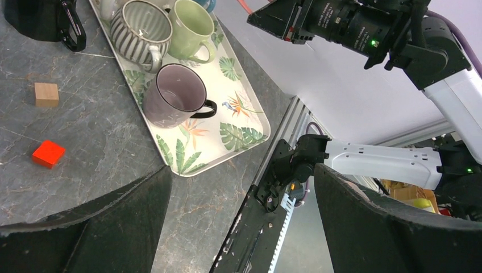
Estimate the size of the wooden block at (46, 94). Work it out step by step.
Real span ≈ 3.2 cm
Edge pixels: (46, 83), (46, 106)
Span in pixels = 106 - 83 = 23 px
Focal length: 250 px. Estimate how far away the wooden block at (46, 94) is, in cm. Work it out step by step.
Distance = focal length · real span / span in pixels = 250 · 3.2 / 23 = 34.8 cm
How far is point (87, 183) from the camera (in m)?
0.349
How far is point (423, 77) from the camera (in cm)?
30.9
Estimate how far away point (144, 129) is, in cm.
43.3
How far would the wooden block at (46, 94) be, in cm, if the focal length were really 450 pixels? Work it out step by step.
Distance = focal length · real span / span in pixels = 450 · 3.2 / 23 = 62.6 cm
